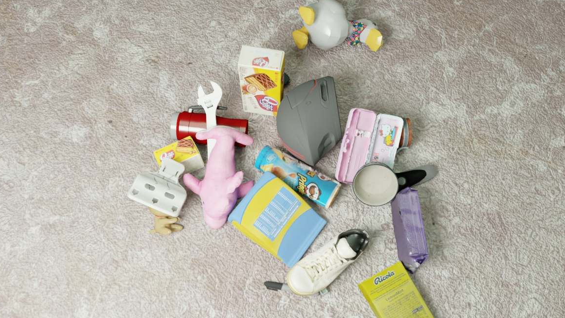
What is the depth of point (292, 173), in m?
1.150
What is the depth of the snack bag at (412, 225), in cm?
113.5
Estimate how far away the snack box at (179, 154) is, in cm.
118.8
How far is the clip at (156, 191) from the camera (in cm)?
108.2
